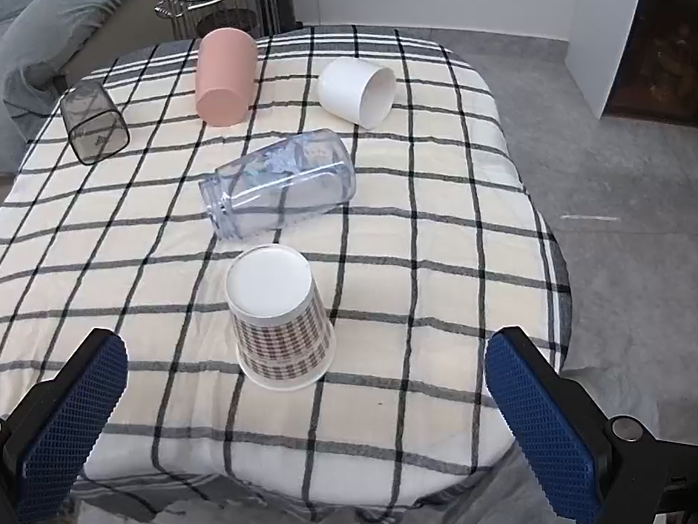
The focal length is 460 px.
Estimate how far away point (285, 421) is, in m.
0.29
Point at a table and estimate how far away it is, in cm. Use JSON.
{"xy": [106, 258], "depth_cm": 40.6}
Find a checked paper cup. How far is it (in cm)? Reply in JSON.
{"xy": [280, 323], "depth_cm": 25.5}
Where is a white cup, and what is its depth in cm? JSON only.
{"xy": [357, 90], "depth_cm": 44.9}
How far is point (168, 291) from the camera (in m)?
0.38
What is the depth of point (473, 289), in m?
0.35
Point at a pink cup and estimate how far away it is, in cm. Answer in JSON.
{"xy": [224, 76], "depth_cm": 48.6}
